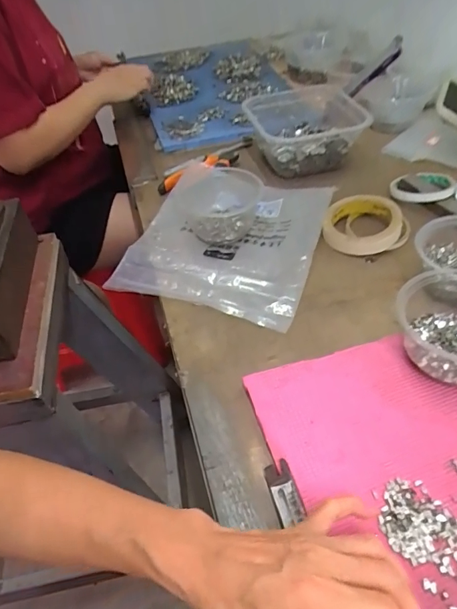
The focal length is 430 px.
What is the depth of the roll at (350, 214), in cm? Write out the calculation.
Endpoints: (322, 225), (403, 225)
True span ≈ 10.6 cm
Apparent span = 403 - 322 = 81 px
Depth = focal length * true span / apparent span = 430 * 10.6 / 81 = 56.3 cm
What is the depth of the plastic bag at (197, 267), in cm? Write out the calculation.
Endpoints: (128, 248), (302, 293)
True span ≈ 24.1 cm
Apparent span = sqrt((302 - 128)^2 + (293 - 248)^2) = 180 px
Depth = focal length * true span / apparent span = 430 * 24.1 / 180 = 57.6 cm
